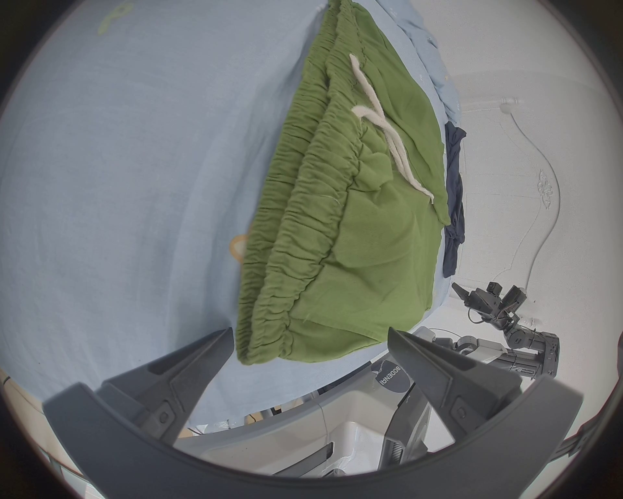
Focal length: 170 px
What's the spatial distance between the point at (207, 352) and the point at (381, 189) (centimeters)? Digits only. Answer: 13.0
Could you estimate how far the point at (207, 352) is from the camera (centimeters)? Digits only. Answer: 6.1
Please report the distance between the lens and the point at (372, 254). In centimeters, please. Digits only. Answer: 9.5
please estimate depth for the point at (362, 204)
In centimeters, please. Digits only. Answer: 8.9
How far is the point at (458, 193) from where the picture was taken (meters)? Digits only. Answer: 0.448
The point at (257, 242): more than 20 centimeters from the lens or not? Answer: Nope
